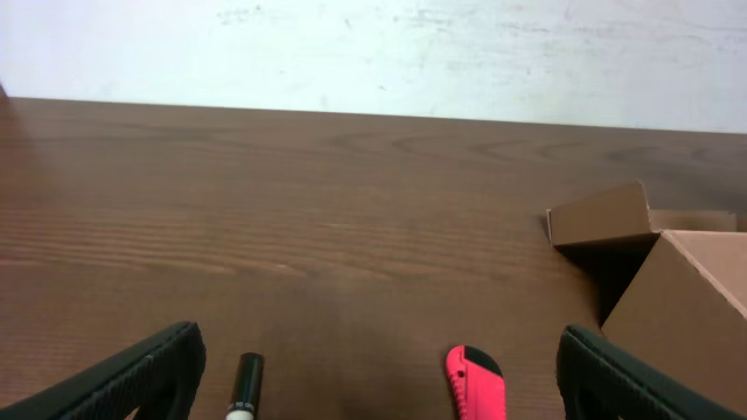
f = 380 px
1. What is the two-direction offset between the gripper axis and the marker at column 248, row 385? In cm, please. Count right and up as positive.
(-7.8, -12.6)
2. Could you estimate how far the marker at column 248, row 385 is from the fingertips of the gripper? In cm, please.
17.3
